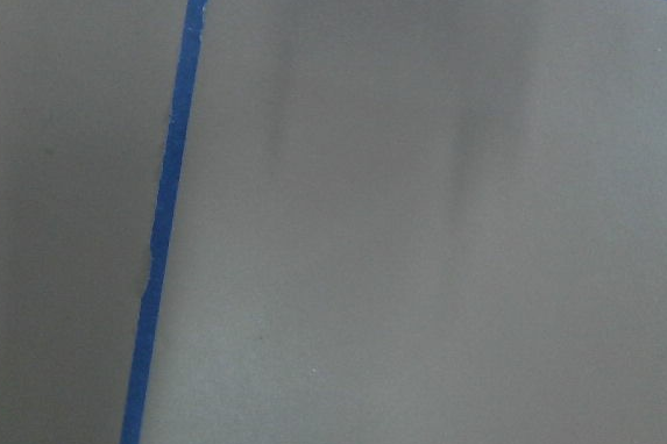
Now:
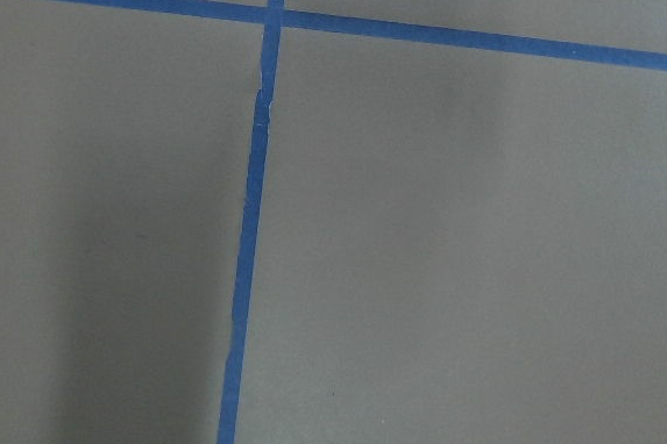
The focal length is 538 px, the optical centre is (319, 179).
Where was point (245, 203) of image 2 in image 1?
[170, 120]
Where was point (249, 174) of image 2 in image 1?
[177, 87]
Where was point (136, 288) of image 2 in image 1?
[41, 210]
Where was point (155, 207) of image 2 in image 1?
[65, 118]
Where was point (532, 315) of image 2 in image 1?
[487, 264]
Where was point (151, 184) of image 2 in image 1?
[62, 90]
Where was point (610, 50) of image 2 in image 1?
out of view
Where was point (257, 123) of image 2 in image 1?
[189, 27]
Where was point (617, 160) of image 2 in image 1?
[596, 97]
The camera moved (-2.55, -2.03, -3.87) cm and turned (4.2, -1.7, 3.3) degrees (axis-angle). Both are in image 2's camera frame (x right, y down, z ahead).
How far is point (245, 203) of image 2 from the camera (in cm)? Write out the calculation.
In image 1: (170, 120)
Lens distortion: small
Without the rotation = (170, 120) rotated by (-4.2, 1.7, -3.3) degrees = (186, 168)
Parallax in x = 186 - 245 = -59 px
Pixels from centre = 186 - 319 = -133 px
Depth = (focal length * move right - pixels from centre * move ahead) / parallax = (538 * (-2.55) - (-133) * (-3.87)) / (-59) = (-1371.9 - 514.71) / (-59) = -1886.61 / (-59) = 32.0 cm
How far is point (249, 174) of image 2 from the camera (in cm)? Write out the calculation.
In image 1: (177, 87)
Lens distortion: small
Without the rotation = (177, 87) rotated by (-4.2, 1.7, -3.3) degrees = (191, 135)
Parallax in x = 191 - 249 = -58 px
Pixels from centre = 191 - 319 = -128 px
Depth = (focal length * move right - pixels from centre * move ahead) / parallax = (538 * (-2.55) - (-128) * (-3.87)) / (-58) = (-1371.9 - 495.36) / (-58) = -1867.26 / (-58) = 32.2 cm
